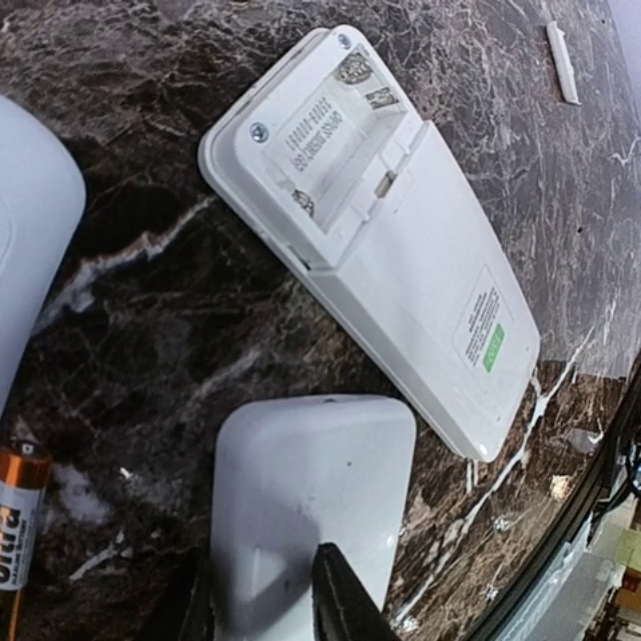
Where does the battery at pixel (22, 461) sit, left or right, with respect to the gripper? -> Left.
